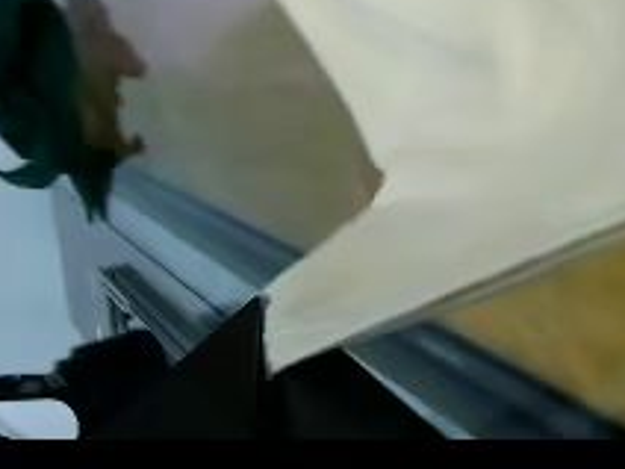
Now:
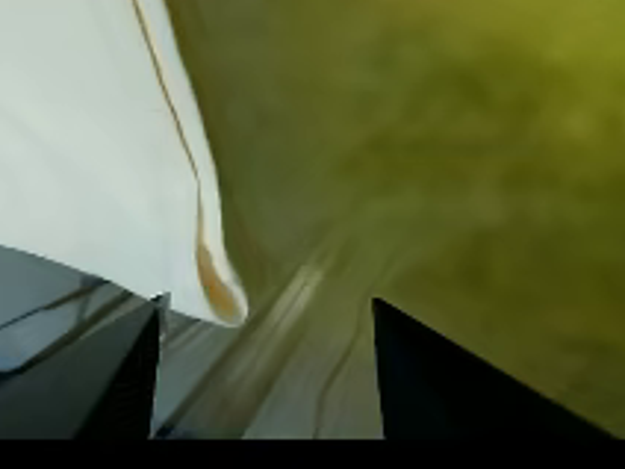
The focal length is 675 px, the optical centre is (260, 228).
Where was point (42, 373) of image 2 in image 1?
on the gripper
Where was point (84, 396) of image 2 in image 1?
on the gripper
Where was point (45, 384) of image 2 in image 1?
on the gripper
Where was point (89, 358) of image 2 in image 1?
on the gripper
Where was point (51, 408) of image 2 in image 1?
on the gripper
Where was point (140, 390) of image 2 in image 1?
on the gripper
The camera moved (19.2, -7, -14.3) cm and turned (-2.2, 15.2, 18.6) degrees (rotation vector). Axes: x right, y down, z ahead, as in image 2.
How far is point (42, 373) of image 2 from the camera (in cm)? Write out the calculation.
Match in image 1: it moves with the camera, so can't triangulate
Depth by eye ≈ 12.0 cm
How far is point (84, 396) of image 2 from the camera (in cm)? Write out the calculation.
Match in image 1: it moves with the camera, so can't triangulate
Depth by eye ≈ 11.3 cm
